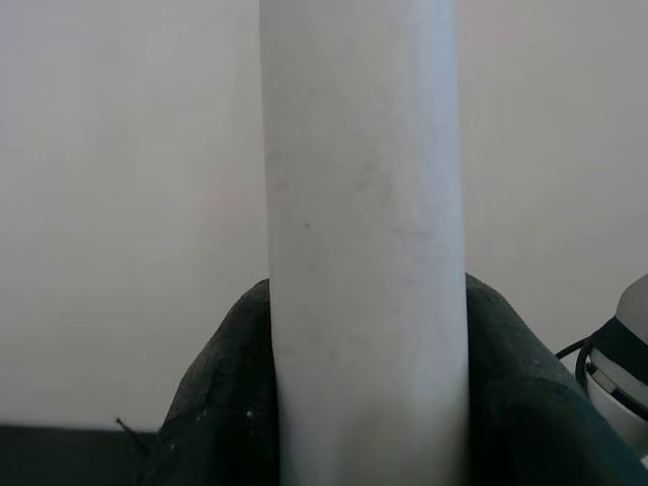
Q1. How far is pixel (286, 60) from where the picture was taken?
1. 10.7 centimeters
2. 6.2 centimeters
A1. 2

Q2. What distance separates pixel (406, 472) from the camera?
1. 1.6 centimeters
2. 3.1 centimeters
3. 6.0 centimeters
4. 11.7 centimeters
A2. 3

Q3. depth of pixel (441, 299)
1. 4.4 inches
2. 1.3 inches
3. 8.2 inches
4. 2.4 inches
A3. 4

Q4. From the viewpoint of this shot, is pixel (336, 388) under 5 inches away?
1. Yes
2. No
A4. 1

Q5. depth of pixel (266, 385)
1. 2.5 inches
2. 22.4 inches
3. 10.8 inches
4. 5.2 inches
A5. 1

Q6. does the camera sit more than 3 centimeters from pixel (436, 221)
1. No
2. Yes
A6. 2

